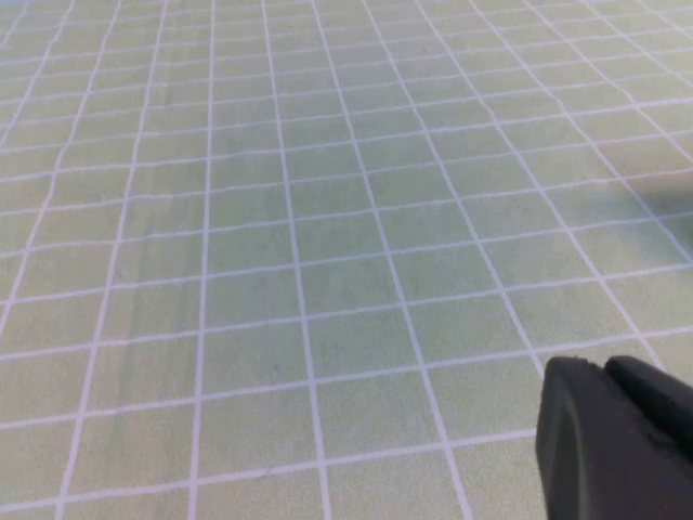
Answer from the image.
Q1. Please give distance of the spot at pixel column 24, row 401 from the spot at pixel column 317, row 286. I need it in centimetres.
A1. 13.9 cm.

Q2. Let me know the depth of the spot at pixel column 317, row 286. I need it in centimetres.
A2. 32.5 cm.

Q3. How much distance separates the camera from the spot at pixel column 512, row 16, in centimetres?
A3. 56.7 cm.

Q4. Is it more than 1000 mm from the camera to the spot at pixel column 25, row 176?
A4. No.

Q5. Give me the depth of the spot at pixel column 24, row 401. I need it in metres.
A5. 0.279 m.

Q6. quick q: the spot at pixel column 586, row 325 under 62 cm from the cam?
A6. Yes.

